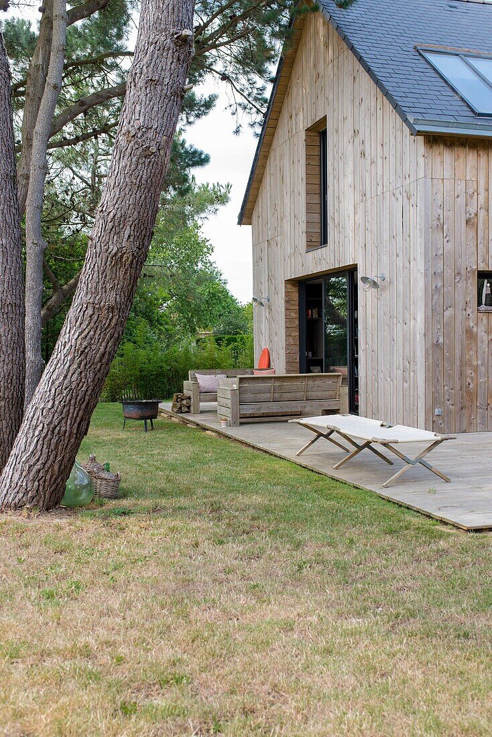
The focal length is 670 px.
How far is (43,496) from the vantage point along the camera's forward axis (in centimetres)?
486

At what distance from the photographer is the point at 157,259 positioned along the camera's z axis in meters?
29.4

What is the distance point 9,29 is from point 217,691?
10109 mm

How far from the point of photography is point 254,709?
7.52ft

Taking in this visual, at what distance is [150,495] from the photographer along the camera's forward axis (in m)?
5.48

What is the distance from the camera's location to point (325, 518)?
473cm

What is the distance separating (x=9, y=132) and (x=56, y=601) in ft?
12.6

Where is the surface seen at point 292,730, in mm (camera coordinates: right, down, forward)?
(149, 1159, 2158)

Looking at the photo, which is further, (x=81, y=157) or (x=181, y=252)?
(x=181, y=252)

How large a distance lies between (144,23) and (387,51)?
5.77m

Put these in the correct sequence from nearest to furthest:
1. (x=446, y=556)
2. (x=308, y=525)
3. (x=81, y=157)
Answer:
(x=446, y=556), (x=308, y=525), (x=81, y=157)

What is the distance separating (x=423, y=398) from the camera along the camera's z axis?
26.6ft

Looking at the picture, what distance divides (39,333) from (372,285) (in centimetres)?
482

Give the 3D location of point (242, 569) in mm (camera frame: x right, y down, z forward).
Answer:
(-16, 1098, 3691)

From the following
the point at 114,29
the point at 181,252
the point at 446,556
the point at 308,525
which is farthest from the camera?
the point at 181,252

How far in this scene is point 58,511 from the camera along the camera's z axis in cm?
493

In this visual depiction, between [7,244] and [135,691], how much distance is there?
3.92 metres

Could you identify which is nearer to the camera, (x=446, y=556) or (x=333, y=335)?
(x=446, y=556)

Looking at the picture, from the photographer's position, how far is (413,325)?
8.30m

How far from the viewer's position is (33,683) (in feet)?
8.03

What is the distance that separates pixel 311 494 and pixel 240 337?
16.4 m

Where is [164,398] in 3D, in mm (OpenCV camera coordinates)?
(-1931, 723, 16000)

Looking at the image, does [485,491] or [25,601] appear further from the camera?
[485,491]
